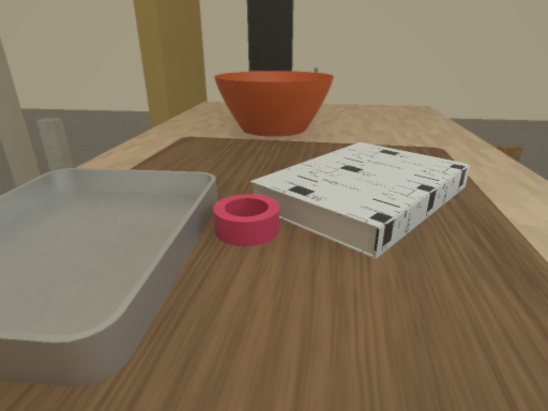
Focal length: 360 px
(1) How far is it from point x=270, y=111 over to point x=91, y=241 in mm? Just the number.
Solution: 313
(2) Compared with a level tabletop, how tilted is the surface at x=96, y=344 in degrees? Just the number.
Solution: 90
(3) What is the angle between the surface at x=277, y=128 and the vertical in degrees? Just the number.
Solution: 32
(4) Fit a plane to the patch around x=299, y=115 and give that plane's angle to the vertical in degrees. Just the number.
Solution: 29
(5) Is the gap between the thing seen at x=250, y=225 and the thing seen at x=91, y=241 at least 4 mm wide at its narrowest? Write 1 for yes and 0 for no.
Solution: 1
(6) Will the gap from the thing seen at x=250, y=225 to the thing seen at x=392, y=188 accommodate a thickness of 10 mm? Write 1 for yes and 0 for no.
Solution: 0
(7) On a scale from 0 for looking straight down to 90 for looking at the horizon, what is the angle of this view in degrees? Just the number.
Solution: 65
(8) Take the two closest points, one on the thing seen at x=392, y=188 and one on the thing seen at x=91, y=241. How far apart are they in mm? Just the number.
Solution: 29
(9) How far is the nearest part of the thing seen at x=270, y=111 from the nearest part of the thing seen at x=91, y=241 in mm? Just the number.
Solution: 202
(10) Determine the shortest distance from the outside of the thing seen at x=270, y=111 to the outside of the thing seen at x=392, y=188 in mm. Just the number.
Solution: 119
